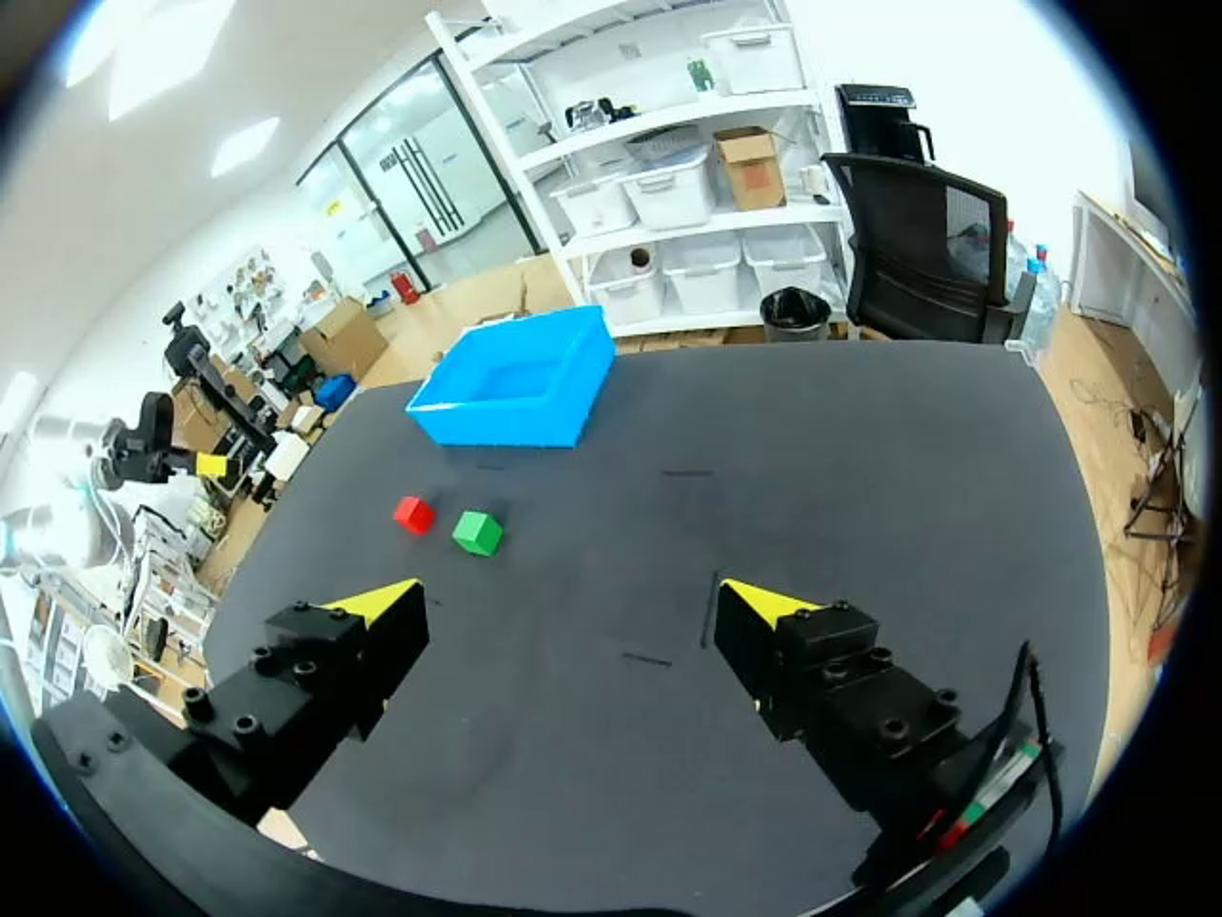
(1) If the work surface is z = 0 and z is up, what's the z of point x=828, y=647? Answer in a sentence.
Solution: It's 18.9 cm up.
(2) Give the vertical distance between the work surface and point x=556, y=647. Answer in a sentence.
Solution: It's 0.0 cm up.
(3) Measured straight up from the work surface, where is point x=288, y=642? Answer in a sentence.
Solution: Its height is 23.0 cm.
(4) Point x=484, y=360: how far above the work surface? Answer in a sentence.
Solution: It's 2.6 cm up.
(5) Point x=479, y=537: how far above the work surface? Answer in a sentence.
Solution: It's 2.3 cm up.
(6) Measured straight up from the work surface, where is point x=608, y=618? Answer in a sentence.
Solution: Its height is 0.0 cm.
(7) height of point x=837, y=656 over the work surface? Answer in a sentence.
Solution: It's 18.5 cm up.
